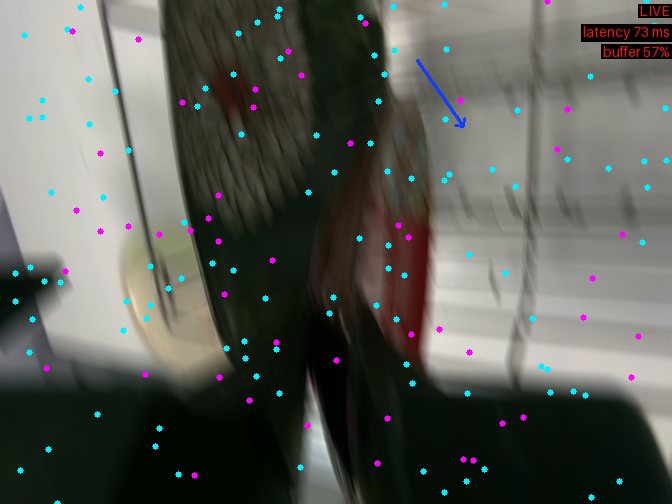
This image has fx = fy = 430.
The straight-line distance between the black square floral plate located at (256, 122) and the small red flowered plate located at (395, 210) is 0.101m.
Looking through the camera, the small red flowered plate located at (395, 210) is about 0.195m away.
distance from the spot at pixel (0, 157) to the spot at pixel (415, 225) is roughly 0.727m
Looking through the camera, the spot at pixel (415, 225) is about 0.211m away.
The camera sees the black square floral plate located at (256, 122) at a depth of 0.241m.
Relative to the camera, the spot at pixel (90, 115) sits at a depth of 0.549m.
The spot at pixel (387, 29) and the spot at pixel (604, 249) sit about 0.246m from each other.
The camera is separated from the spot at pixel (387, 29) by 0.350m.
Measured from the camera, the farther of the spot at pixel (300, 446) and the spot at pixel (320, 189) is the spot at pixel (320, 189).
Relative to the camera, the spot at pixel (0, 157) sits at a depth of 0.666m.
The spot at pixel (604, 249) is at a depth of 0.325m.
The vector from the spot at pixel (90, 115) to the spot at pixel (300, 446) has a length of 0.582m.
